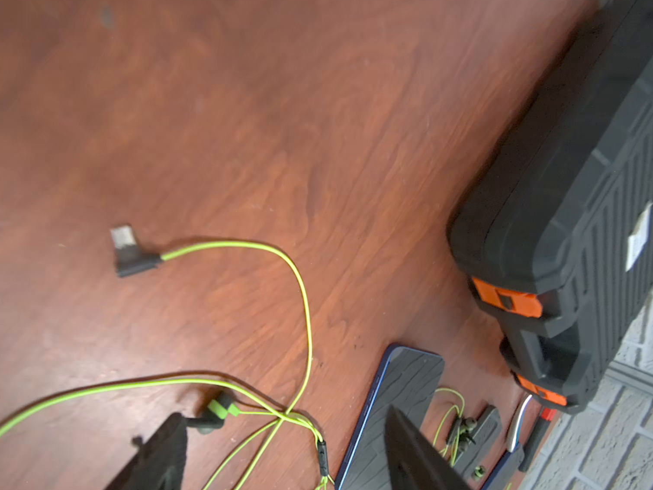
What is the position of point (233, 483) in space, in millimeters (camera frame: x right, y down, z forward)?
(-67, 160, 195)

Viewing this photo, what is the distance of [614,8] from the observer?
0.314 metres

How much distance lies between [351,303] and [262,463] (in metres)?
0.130

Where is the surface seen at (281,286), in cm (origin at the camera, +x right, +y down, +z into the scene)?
(-3.0, 2.5, 18.5)

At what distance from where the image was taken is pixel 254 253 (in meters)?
0.168

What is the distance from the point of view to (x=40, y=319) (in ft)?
0.363

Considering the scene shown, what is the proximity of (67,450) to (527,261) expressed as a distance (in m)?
0.300

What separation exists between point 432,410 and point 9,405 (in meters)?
0.373

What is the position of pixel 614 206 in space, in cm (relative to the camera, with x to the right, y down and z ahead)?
(23.5, -2.9, 27.7)

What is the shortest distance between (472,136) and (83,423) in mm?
333

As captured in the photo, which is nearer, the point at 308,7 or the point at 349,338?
the point at 308,7

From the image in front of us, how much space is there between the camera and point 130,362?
13.7 centimetres

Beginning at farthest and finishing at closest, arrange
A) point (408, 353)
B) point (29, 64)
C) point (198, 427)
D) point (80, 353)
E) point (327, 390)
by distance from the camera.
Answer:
point (408, 353)
point (327, 390)
point (198, 427)
point (80, 353)
point (29, 64)

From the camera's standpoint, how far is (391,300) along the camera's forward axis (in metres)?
0.257

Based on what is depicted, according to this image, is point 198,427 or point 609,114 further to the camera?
point 609,114

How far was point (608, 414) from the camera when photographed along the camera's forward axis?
73.5 centimetres

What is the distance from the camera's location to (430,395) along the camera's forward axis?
0.310 meters

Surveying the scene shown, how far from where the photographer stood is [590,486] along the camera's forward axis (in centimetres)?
67.9

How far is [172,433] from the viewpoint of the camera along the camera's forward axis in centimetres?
7.5

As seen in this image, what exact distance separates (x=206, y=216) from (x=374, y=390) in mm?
206

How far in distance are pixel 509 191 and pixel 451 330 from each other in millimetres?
152

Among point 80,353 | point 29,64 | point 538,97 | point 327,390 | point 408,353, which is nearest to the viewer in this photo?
point 29,64

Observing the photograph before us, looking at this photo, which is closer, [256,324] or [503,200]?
[256,324]
